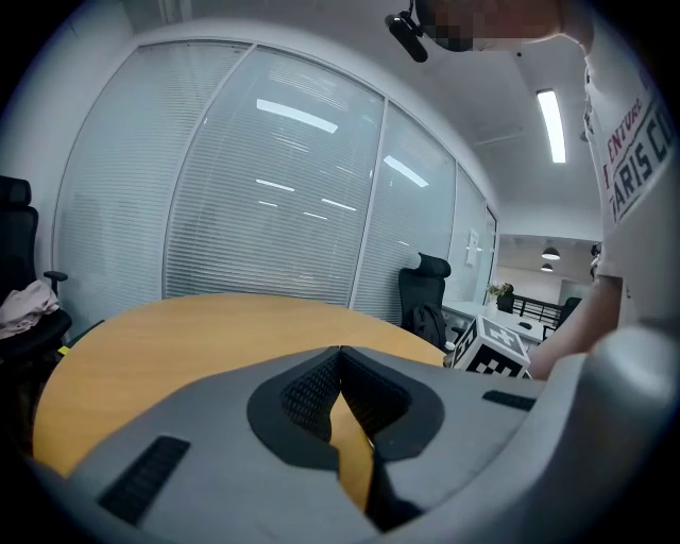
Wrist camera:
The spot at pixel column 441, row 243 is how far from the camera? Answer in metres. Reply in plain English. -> 1.345 m, roughly.
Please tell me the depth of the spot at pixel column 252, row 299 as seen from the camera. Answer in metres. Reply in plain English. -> The depth is 0.680 m.
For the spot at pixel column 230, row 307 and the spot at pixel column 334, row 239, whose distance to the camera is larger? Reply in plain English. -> The spot at pixel column 334, row 239 is further.
